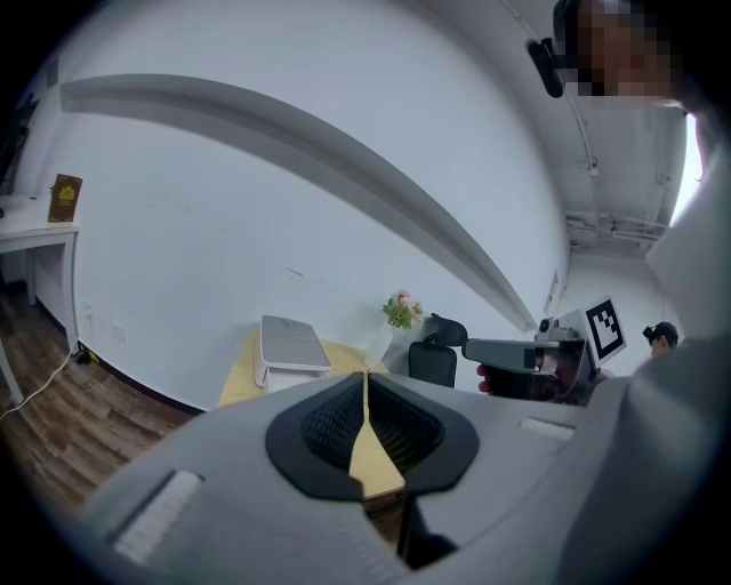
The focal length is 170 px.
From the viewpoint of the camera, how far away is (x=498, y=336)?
1490mm

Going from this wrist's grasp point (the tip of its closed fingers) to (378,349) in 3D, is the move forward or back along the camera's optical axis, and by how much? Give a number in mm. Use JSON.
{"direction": "forward", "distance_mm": 611}

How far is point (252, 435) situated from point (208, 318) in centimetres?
83.6

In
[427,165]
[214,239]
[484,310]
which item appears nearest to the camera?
[214,239]

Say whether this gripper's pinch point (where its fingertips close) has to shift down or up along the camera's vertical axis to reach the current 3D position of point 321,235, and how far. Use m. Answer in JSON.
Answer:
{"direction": "up", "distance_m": 0.280}

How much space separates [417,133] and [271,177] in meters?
0.616

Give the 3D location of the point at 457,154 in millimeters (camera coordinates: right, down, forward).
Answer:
(434, -644, 636)

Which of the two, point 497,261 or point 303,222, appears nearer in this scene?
point 303,222

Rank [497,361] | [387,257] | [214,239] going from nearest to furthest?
[497,361]
[214,239]
[387,257]

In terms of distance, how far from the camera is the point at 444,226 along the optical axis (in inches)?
33.07

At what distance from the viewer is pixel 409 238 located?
0.840 metres

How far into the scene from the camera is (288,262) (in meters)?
0.661

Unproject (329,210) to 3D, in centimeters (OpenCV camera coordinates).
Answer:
(-15.1, -33.2, 67.4)

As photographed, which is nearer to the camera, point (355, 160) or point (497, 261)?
point (355, 160)

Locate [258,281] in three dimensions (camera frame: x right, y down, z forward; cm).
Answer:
(-43.4, -3.6, 63.3)

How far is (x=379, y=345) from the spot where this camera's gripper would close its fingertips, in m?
0.640

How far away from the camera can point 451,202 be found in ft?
2.240

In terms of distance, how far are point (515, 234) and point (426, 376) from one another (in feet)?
3.715

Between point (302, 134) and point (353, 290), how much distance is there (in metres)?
0.714

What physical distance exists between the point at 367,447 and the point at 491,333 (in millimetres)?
1580

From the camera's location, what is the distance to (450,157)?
625 mm

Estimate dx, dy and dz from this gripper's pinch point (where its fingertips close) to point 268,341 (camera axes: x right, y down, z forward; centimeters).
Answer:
(-29.3, 9.6, 34.8)

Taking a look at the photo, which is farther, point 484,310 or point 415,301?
point 484,310

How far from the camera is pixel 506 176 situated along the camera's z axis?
31.82 inches

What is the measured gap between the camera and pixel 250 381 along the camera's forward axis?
37.7 cm

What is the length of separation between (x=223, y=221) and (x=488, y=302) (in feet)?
5.783

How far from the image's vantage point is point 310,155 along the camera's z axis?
0.586m
